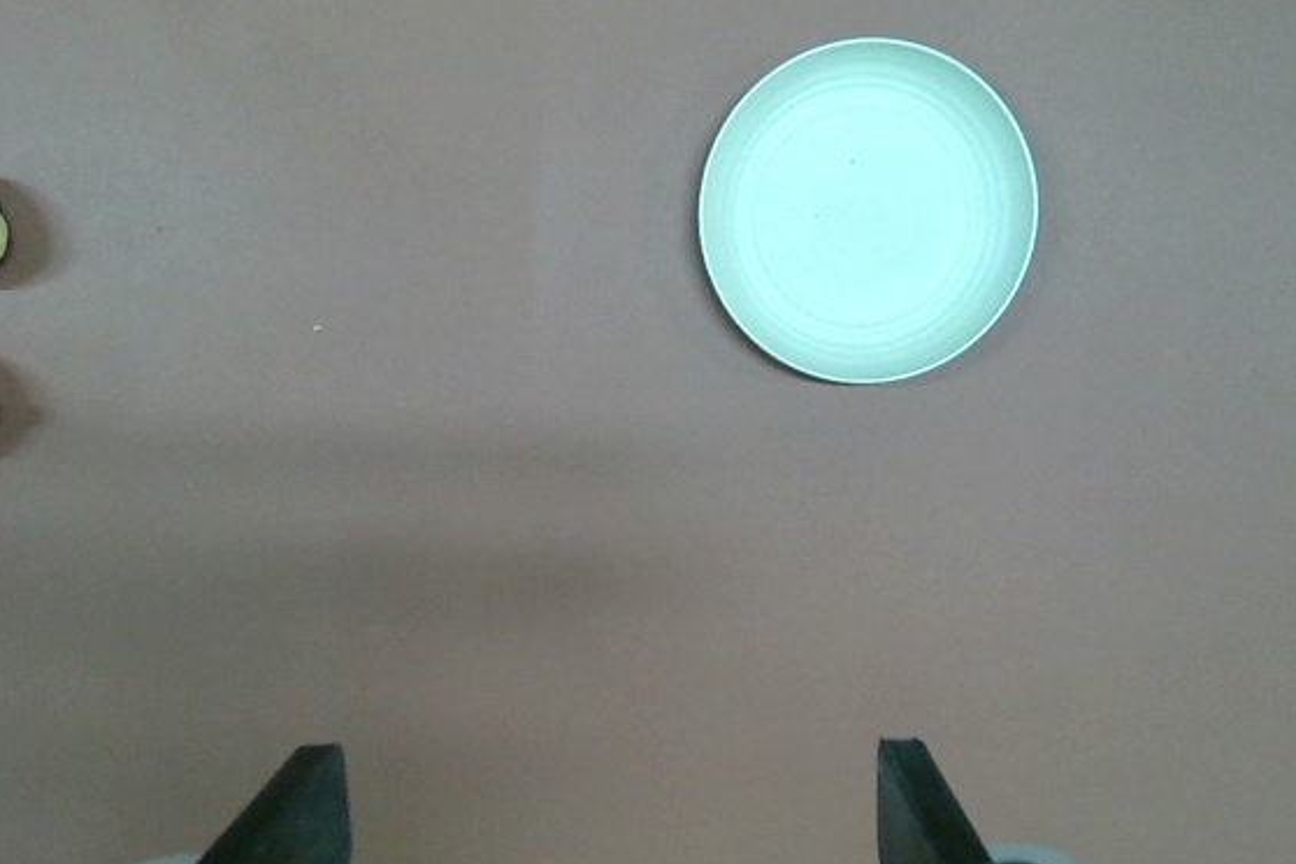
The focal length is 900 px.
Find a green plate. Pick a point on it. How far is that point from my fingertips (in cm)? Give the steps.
Where the fingertips would meet: at (612, 758), depth ≈ 16.4 cm
Green plate: at (865, 210), depth ≈ 60.8 cm
Ahead = object depth − fingertip depth = 60.8 − 16.4 = 44.4 cm
Right of the fingertips ≈ 14.2 cm
Down from the fingertips ≈ -20.9 cm
Straight-line distance = √(ahead² + right² + down²) = √(44.4² + 14.2² + (-20.9)²) = 51.1 cm
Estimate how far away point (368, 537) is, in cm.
65.0
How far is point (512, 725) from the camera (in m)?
0.66
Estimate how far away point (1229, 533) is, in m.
0.63
